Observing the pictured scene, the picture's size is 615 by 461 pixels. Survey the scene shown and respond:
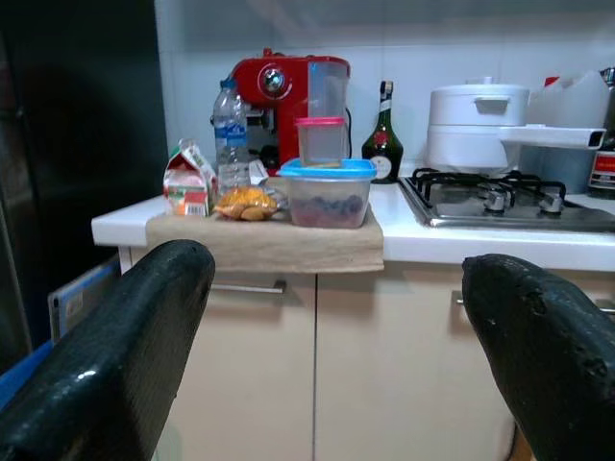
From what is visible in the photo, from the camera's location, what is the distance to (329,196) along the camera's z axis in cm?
49.4

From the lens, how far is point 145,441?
67 mm

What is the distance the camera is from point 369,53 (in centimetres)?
94.1

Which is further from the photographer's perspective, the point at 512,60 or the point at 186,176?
the point at 512,60

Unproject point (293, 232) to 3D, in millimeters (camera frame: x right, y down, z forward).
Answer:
(-21, 9, 506)

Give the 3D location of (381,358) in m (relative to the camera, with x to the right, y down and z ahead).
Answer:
(0.103, 0.191, 0.558)

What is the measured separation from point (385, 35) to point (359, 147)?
270 millimetres

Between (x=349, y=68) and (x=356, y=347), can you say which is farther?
(x=349, y=68)

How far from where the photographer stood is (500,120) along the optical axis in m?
0.739

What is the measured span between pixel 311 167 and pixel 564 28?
0.779m

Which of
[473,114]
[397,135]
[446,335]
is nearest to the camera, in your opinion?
[446,335]

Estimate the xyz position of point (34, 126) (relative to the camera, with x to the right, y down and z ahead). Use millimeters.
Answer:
(-431, -155, 603)

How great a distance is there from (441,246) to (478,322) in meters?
0.417

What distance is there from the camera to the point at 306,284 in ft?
1.777

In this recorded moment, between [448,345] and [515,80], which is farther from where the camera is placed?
[515,80]

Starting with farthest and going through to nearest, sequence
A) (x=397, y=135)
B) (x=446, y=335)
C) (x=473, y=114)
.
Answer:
1. (x=397, y=135)
2. (x=473, y=114)
3. (x=446, y=335)

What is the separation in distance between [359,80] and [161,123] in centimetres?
50.7

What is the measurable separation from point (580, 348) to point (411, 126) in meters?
0.971

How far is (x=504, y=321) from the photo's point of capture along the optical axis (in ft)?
0.269

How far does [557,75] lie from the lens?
0.898 metres

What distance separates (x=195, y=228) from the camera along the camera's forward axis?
526mm

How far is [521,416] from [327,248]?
1.378 feet

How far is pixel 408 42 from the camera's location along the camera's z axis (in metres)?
0.921
